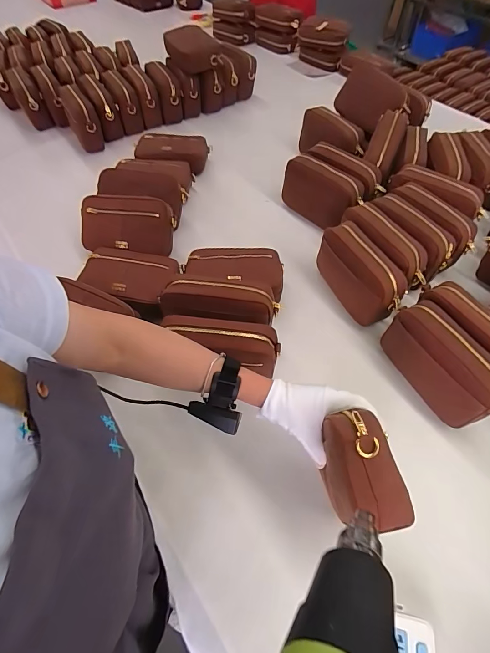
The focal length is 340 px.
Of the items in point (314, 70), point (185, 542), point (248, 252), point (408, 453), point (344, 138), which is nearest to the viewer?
point (185, 542)

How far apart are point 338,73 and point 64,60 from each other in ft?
2.988

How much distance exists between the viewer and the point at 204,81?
40.12 inches

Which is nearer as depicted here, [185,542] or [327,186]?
[185,542]

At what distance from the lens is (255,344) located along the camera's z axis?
522mm

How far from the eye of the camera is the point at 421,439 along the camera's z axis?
0.558 m

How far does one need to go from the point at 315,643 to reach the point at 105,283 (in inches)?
24.28

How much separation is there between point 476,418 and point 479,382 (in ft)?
0.188

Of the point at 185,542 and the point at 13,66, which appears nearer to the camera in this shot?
the point at 185,542

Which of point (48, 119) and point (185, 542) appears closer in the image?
point (185, 542)

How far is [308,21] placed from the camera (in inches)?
49.22

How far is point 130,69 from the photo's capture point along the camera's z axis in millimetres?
1004

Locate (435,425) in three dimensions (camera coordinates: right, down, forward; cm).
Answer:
(31.3, 16.2, 56.3)

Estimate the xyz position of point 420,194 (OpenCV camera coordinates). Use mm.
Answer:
(362, -273, 707)

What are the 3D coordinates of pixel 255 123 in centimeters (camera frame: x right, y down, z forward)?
(3.5, -69.9, 118.1)

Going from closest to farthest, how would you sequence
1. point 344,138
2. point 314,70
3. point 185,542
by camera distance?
1. point 185,542
2. point 344,138
3. point 314,70

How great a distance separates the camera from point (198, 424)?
55.5cm

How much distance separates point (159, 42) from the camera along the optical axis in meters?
1.584

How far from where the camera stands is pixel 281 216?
2.828 feet

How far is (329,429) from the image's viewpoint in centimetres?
40.3

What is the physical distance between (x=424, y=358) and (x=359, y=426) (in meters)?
0.250

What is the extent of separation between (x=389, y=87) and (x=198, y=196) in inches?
27.55

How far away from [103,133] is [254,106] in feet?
1.695
